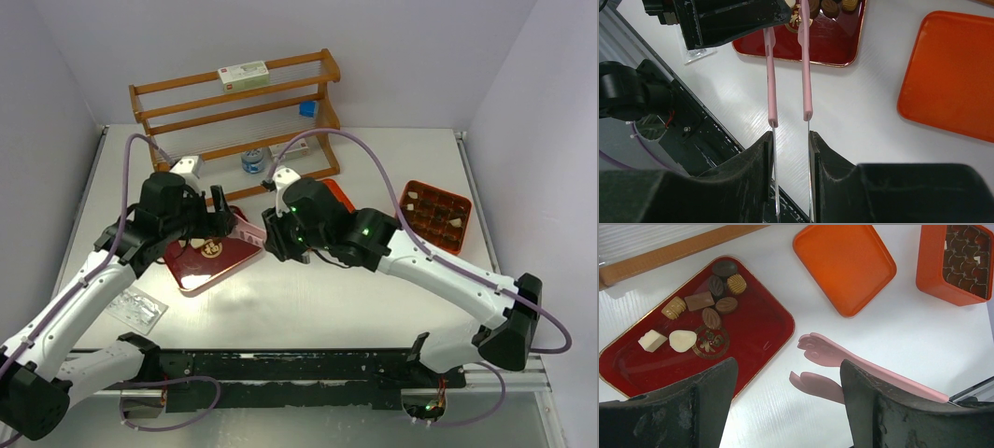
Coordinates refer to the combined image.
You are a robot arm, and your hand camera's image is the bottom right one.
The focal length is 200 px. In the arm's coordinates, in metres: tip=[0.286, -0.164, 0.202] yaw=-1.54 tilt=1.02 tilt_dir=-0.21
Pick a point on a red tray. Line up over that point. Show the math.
Red tray: pixel (757, 327)
Spot straight below the gripper: (749, 357)
Error right in the image ≈ 0.011 m
Error up in the image ≈ 0.052 m
Image right, in the arm's axes = (cos(yaw), sin(yaw)) = (cos(-1.54), sin(-1.54)) = (0.031, -1.000)
Image up, in the arm's axes = (-sin(yaw), cos(yaw)) = (1.000, 0.031)
Move = error right * image right + error up * image up = 0.011 * (0.031, -1.000) + 0.052 * (1.000, 0.031) = (0.052, -0.009) m
New position = tip + move = (0.286, -0.164) + (0.052, -0.009) = (0.338, -0.173) m
Distance to move = sqrt(0.052^2 + (-0.009)^2) = 0.053 m
Lined up before moving (within 0.02 m)? 0.053 >= 0.02, so no
